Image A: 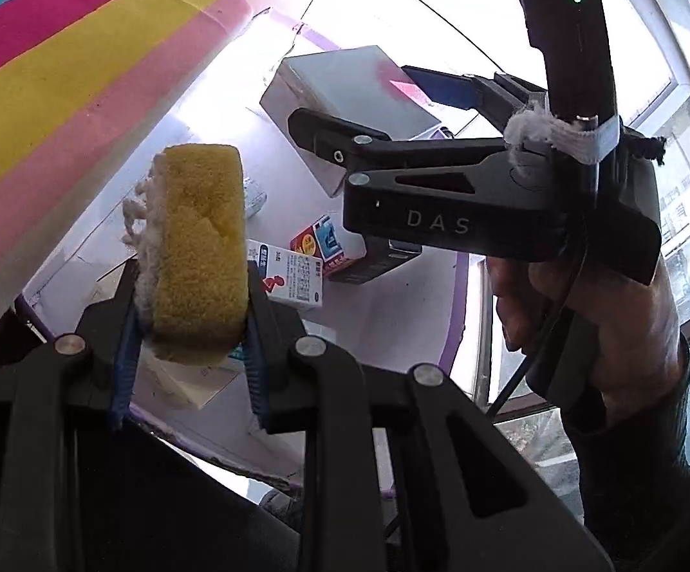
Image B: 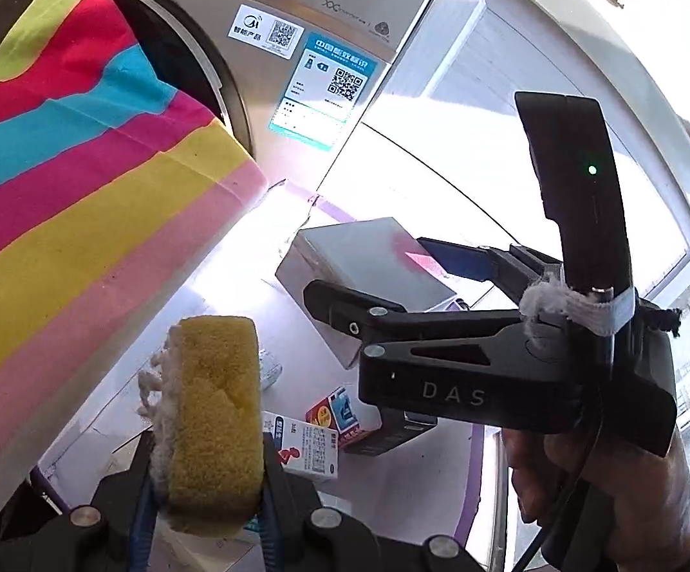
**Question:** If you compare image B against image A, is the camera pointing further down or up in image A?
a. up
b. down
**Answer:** b. down

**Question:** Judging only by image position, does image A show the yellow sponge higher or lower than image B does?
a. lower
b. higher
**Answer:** b. higher

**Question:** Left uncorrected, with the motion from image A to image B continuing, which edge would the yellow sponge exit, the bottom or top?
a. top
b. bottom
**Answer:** b. bottom

